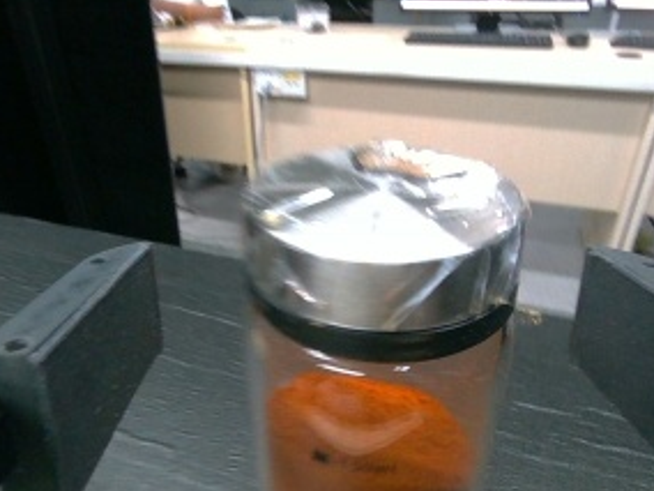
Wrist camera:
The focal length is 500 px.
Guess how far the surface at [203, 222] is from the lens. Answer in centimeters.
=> 215.3
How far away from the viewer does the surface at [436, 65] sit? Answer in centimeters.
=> 147.7
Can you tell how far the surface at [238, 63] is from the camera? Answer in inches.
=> 65.2
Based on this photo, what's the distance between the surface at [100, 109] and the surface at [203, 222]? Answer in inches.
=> 39.8
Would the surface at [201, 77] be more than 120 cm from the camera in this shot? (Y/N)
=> Y
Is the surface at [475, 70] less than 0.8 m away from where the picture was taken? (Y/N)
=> N
